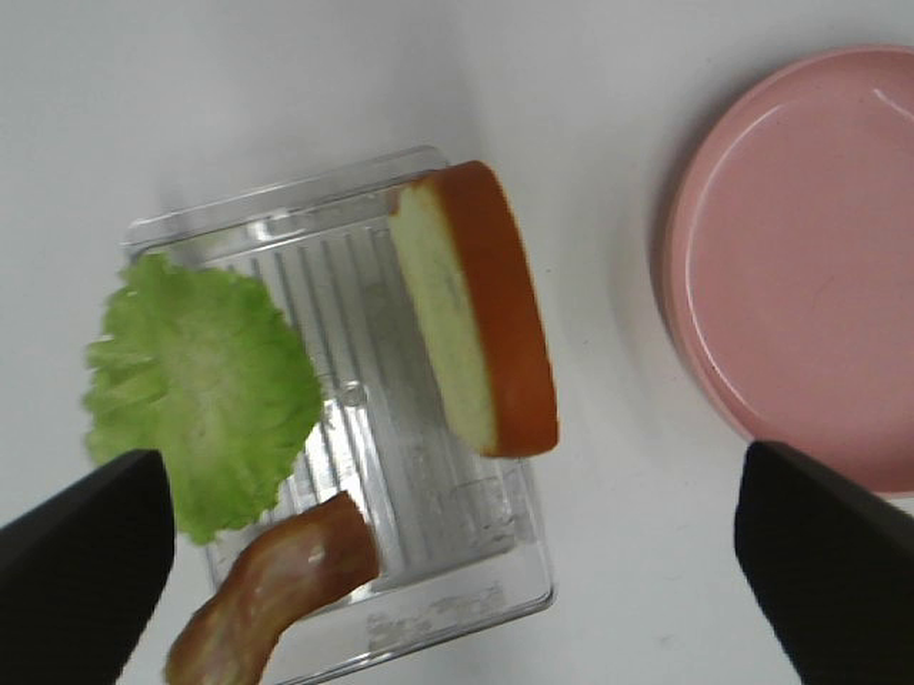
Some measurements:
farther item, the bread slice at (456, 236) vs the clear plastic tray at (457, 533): the clear plastic tray
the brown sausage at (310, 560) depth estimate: 32.4 cm
